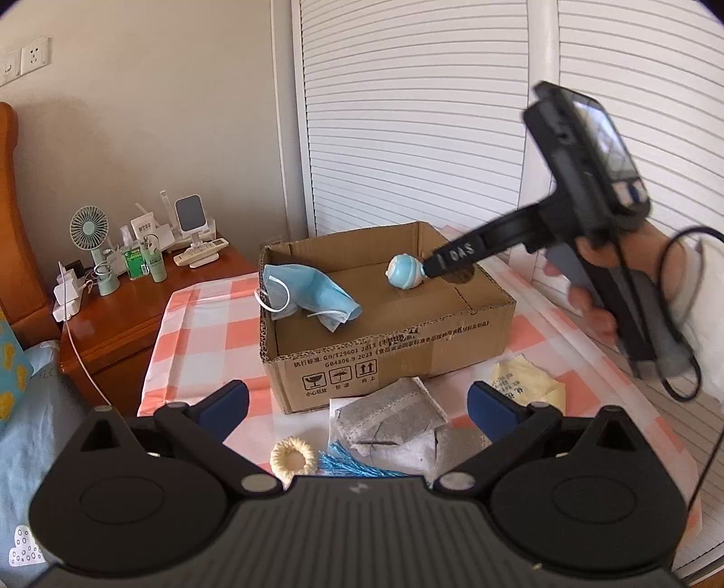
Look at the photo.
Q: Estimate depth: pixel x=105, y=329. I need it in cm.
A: 53.8 centimetres
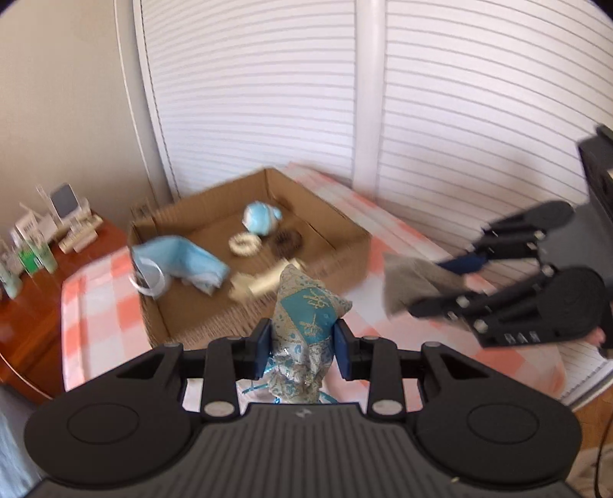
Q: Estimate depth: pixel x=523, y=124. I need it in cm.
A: 29.7 centimetres
